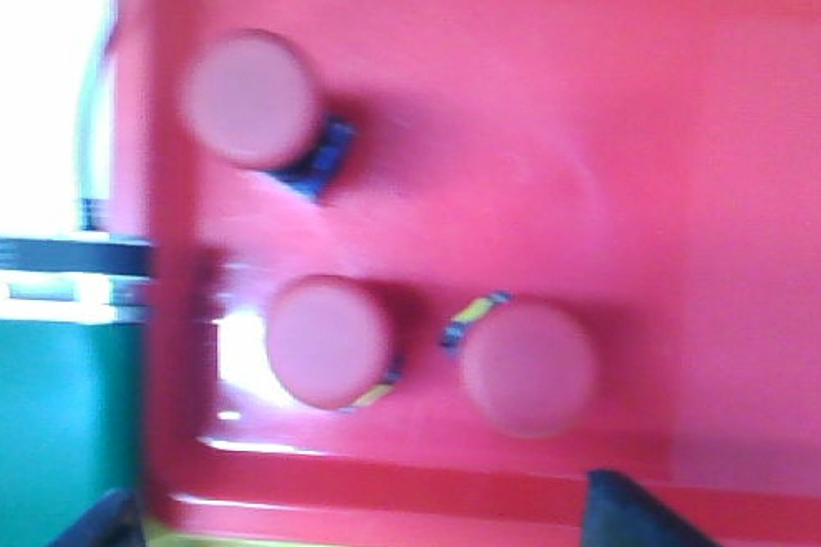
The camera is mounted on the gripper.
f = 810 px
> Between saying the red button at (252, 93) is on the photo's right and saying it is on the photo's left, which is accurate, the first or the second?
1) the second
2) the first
1)
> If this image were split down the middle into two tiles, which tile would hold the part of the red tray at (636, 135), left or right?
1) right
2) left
1)
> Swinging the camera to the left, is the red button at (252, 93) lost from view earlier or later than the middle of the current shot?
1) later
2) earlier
1)
